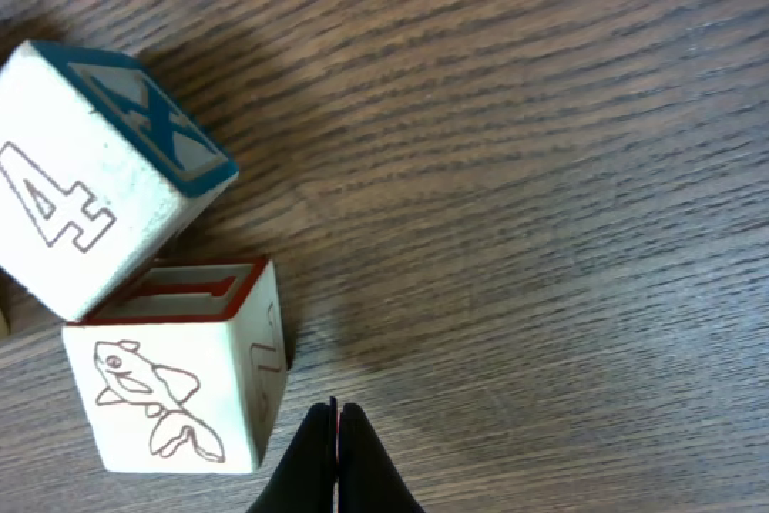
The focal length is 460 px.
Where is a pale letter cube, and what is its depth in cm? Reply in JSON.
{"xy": [175, 351], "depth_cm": 7.4}
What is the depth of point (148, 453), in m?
0.082
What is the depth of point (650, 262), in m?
0.093
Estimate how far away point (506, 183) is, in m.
0.090
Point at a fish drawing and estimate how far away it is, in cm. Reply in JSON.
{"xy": [150, 385], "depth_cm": 7.6}
